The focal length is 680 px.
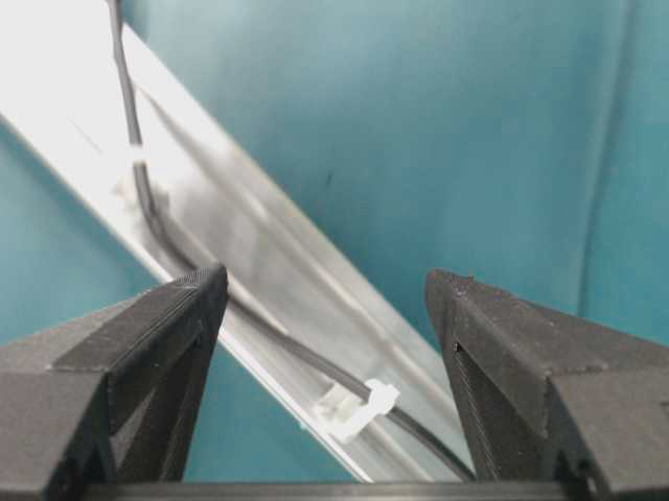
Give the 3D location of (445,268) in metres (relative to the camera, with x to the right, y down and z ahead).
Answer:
(0.057, 0.004, 0.333)

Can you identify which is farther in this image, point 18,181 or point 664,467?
point 18,181

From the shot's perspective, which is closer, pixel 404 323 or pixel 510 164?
pixel 404 323

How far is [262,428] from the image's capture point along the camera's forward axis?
0.990 ft

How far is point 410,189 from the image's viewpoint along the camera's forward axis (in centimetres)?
33.6

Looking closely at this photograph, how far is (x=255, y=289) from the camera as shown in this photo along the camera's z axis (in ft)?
0.933

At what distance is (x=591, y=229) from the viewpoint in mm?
355

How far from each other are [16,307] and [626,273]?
0.297m

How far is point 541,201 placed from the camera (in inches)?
13.84

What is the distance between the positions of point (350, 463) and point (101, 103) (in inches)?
7.20

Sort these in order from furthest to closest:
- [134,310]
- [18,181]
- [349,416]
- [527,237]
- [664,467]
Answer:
[527,237] > [18,181] > [349,416] > [134,310] > [664,467]

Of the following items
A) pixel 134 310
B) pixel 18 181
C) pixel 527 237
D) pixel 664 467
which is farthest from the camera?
pixel 527 237

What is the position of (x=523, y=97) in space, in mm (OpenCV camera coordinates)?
(102, -86, 359)

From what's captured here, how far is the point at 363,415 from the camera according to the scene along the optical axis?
0.808 feet

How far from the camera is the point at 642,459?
70mm

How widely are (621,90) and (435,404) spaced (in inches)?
8.29

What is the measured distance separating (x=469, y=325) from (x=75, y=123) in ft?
0.709

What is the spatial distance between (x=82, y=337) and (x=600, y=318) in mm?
306

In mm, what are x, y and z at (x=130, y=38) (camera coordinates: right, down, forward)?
(-86, -96, 292)

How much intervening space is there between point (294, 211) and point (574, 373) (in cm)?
21.6

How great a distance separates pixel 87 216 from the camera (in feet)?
0.983

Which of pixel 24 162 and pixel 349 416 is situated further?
pixel 24 162

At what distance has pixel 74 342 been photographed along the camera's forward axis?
0.312 feet
